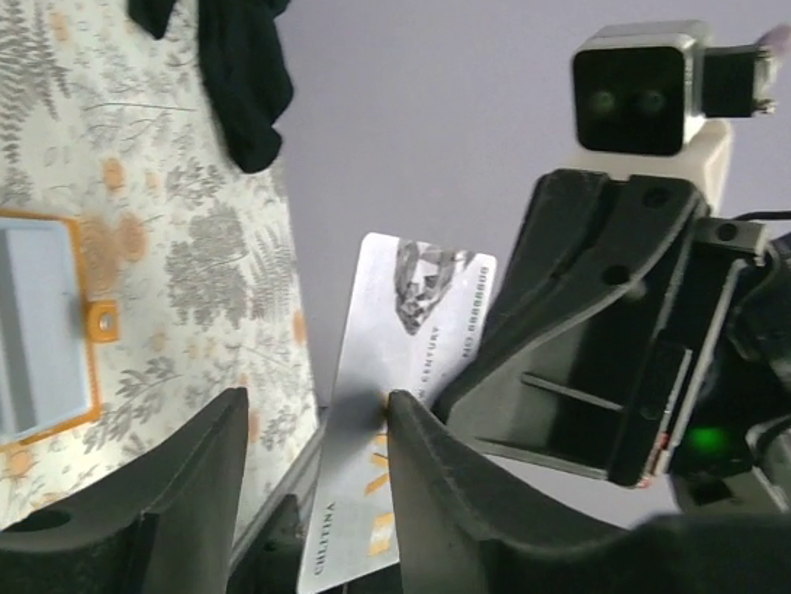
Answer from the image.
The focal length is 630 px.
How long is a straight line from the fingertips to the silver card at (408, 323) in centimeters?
2.8 cm

